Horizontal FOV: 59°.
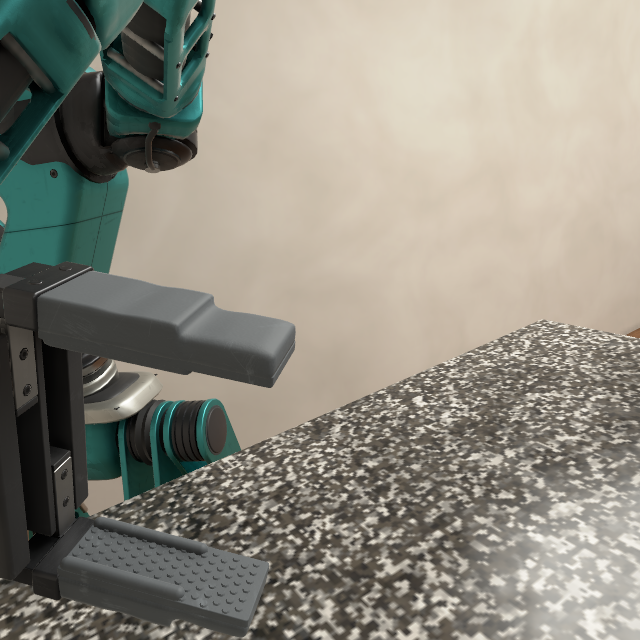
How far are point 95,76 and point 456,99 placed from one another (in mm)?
1651

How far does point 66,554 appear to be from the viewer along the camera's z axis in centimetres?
21.9

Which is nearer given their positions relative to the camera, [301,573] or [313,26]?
[301,573]

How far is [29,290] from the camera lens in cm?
16.6

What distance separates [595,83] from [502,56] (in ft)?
1.94

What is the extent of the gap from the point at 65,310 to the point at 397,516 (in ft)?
0.87

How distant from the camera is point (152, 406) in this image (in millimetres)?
752

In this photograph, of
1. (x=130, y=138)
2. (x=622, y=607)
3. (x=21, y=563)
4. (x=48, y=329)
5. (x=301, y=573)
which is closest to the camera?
(x=48, y=329)

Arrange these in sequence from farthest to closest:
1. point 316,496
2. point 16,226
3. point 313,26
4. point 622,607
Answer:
point 313,26, point 16,226, point 316,496, point 622,607

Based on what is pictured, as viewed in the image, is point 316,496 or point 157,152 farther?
point 157,152

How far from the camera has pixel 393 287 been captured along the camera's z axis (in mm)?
1951

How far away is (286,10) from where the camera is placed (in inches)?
61.50

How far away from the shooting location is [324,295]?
1.80 meters

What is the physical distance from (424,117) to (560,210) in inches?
33.68

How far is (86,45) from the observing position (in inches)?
10.19

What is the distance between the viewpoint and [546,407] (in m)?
0.47

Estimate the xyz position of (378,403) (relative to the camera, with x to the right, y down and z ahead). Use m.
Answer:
(0.054, 0.077, 0.516)

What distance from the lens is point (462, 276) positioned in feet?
6.98

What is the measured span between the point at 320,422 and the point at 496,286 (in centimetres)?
189.7

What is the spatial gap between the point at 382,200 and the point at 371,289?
29.7cm

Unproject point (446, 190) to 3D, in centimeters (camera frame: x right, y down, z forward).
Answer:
(45.3, -46.3, 200.7)

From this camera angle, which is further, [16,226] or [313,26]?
[313,26]

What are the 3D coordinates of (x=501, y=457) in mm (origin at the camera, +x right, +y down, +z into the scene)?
(131, 99, 406)
